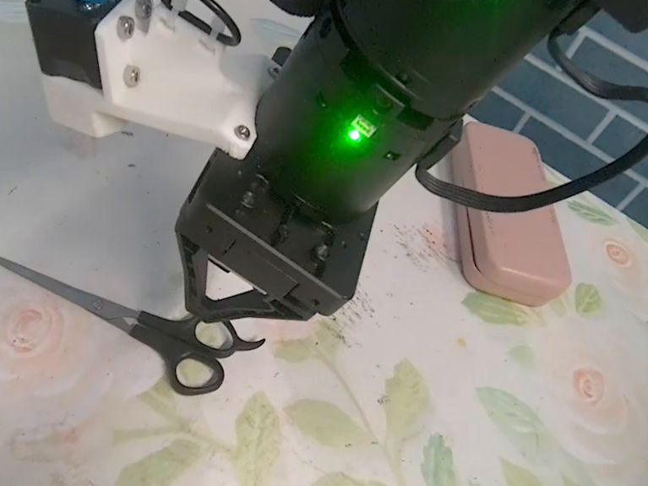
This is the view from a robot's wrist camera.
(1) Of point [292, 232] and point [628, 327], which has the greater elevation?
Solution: Point [292, 232]
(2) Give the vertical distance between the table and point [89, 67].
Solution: 0.164 metres
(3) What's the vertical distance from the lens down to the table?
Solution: 0.287 metres
